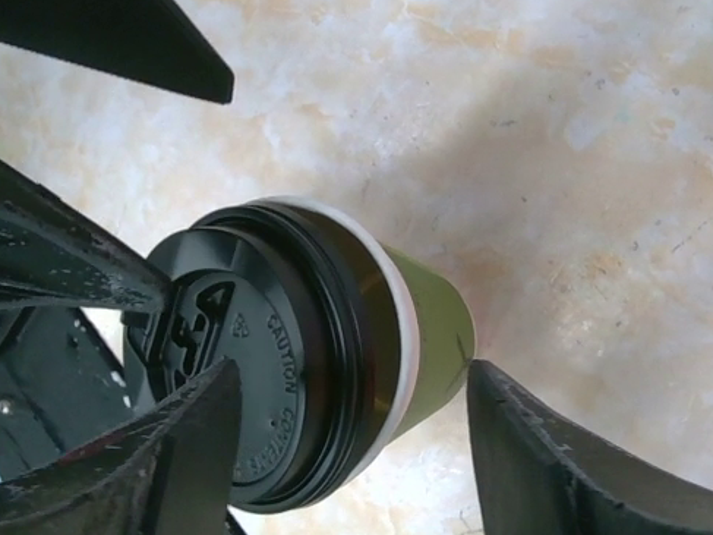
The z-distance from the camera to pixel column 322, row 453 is 15.8 centimetres.
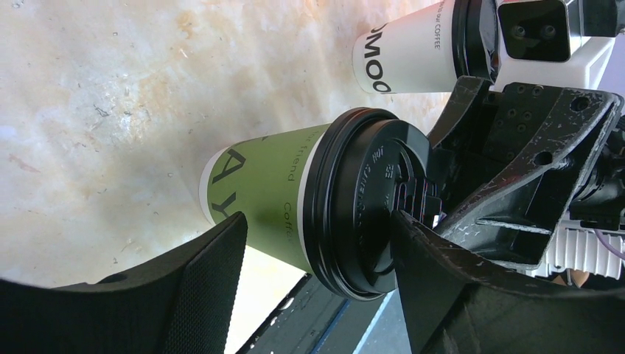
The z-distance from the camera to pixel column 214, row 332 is 10.2 centimetres.
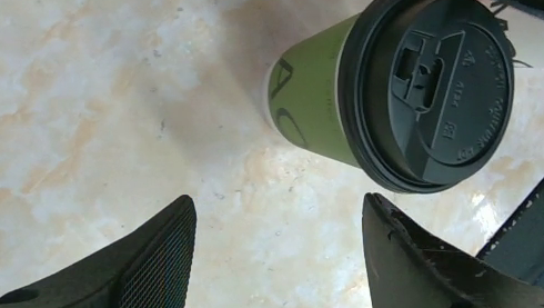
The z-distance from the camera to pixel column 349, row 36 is 19.3 centimetres.
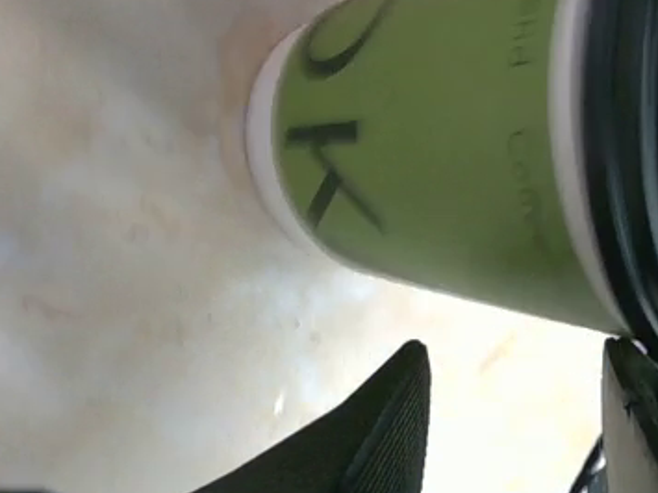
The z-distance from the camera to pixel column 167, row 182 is 17.9 centimetres.
